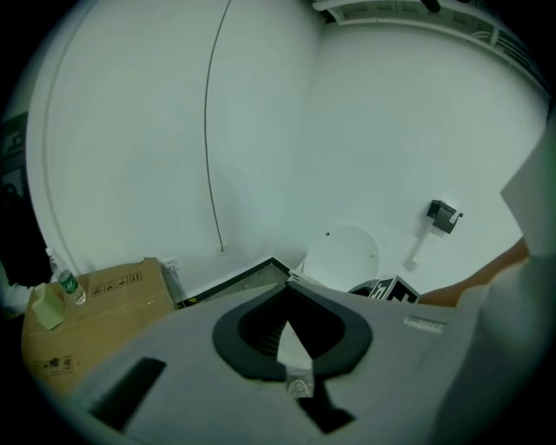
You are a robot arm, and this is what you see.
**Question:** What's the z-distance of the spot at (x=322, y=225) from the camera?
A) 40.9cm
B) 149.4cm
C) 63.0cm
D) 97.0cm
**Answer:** D)

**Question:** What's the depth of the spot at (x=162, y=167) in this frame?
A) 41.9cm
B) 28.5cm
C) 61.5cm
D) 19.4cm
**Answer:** A)

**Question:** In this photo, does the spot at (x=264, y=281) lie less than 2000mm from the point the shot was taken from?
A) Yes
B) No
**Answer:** A)

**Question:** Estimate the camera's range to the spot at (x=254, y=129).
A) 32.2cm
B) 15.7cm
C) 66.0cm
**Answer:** C)

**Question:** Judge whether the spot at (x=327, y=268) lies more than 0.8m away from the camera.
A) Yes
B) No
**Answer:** B)

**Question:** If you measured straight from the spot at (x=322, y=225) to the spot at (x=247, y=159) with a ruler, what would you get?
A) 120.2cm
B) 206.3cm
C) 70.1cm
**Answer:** C)

